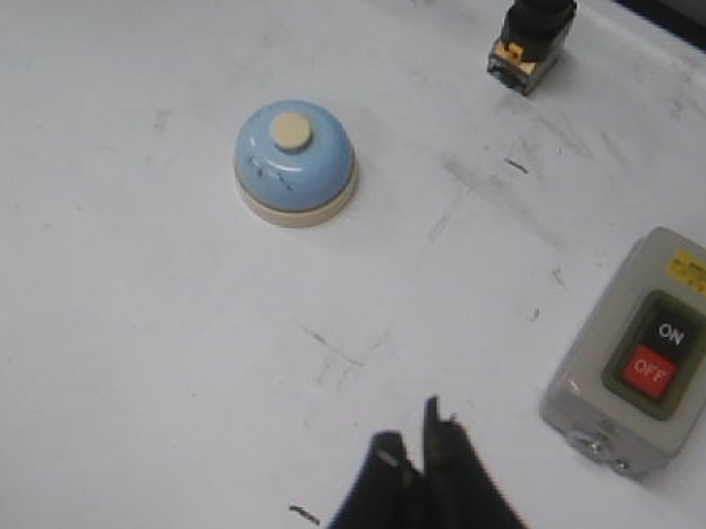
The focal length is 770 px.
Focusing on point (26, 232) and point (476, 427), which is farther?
point (26, 232)

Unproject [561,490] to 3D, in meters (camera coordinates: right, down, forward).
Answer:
(0.095, 0.103, 0.346)

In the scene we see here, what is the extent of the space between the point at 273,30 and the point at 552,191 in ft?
0.591

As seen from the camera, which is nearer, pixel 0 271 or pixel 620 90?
pixel 0 271

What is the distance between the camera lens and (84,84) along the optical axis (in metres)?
0.426

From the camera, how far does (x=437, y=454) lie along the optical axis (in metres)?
0.102

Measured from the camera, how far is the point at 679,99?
16.99 inches

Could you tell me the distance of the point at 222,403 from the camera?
0.359 meters

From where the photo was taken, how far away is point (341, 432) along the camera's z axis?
35.6 centimetres

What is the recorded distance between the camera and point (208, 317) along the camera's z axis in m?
0.376

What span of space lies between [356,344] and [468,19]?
0.678 feet

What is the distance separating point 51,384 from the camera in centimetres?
36.1

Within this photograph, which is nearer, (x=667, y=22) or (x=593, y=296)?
(x=593, y=296)

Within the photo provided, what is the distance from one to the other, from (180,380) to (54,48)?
0.200 m

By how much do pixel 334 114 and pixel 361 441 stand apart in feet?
0.581

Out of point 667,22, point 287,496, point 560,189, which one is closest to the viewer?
point 287,496

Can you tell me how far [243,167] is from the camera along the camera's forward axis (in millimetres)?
378

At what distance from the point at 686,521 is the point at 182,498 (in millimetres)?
224

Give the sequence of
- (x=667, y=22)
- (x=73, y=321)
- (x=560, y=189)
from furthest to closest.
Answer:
(x=667, y=22) → (x=560, y=189) → (x=73, y=321)

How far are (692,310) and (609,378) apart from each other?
0.162 ft

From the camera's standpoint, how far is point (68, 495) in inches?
13.46

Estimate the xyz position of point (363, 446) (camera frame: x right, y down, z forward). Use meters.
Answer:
(0.005, 0.083, 0.353)

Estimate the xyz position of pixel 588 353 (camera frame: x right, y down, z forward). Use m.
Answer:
(0.099, 0.037, 0.319)
